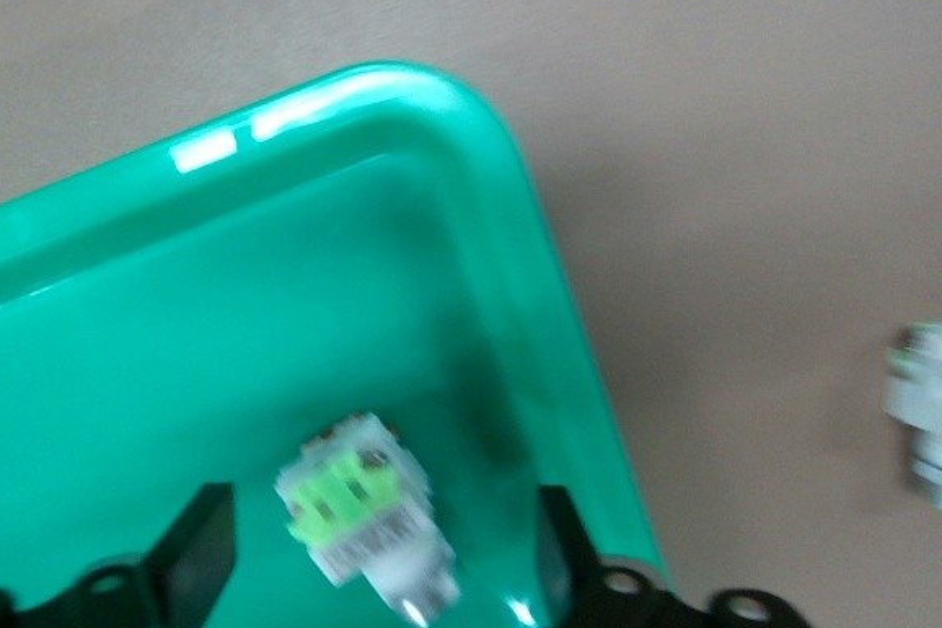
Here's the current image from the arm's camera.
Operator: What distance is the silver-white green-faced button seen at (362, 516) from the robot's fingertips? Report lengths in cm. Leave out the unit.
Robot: 2.6
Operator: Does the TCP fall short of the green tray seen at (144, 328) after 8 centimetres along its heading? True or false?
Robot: false
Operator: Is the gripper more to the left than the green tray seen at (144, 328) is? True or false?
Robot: false
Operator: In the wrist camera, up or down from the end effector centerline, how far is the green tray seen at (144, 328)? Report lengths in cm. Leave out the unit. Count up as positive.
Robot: 4.1
